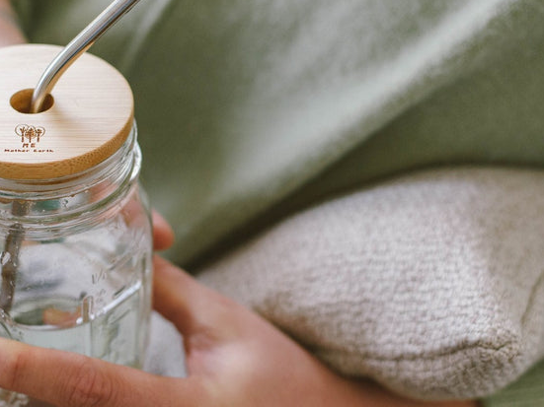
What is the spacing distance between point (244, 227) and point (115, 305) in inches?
5.5

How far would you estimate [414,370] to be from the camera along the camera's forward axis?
37 cm

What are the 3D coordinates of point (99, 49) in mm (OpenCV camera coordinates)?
(-107, -95, 482)

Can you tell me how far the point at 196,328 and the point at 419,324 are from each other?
105 mm

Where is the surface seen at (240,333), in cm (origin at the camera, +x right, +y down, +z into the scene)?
(-2, 6, 38)

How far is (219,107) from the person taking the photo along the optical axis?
47 centimetres

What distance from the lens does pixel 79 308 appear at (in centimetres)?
36

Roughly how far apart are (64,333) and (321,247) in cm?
14

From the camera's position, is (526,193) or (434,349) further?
(526,193)

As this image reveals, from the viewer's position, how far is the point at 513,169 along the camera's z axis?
452 mm

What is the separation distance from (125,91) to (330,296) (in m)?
0.15

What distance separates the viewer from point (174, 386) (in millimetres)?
332

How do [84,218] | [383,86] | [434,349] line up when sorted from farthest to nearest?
[383,86] > [434,349] > [84,218]

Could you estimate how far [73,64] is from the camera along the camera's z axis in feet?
1.00

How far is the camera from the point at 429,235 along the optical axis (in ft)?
1.28

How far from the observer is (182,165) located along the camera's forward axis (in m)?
0.48

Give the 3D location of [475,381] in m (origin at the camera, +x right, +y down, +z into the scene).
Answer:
(0.09, 0.08, 0.36)

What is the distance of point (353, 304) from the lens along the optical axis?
0.38m

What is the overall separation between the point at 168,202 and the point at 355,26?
0.50ft

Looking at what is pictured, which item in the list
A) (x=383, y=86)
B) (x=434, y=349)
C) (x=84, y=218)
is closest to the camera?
(x=84, y=218)

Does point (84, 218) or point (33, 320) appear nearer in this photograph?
point (84, 218)

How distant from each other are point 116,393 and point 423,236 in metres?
0.17
